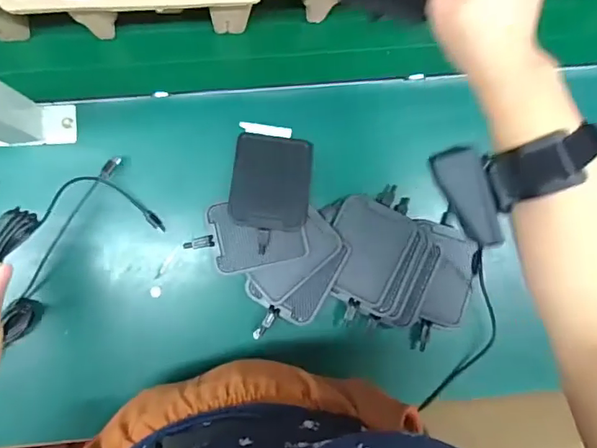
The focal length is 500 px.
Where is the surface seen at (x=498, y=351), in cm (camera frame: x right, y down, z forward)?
(20.3, 13.1, 53.7)

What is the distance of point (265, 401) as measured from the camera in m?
0.384

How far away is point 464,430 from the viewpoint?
54.8 centimetres

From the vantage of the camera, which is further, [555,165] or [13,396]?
[13,396]

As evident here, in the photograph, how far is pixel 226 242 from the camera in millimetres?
512

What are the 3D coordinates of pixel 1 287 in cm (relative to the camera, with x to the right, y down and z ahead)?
(-23.2, 5.0, 37.0)

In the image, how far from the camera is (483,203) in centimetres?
34.5

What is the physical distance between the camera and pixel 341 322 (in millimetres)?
520

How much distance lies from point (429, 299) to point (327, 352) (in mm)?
137

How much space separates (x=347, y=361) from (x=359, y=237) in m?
0.155

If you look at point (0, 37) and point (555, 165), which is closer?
point (555, 165)

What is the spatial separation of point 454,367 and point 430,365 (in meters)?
0.024

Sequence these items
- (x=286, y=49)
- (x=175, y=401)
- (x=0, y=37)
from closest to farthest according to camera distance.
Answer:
(x=175, y=401) < (x=0, y=37) < (x=286, y=49)

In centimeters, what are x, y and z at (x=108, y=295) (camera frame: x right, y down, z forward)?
(-20.4, 7.7, 51.8)

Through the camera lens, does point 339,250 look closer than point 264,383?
No

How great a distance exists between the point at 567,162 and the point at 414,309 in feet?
0.834

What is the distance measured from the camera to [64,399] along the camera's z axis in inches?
20.54

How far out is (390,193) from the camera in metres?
0.542

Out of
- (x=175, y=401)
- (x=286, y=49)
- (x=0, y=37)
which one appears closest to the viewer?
(x=175, y=401)

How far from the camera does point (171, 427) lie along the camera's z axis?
36.4 centimetres

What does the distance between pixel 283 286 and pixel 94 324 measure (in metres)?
0.212

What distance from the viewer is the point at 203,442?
33.7 centimetres

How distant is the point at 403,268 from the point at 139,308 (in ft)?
0.926
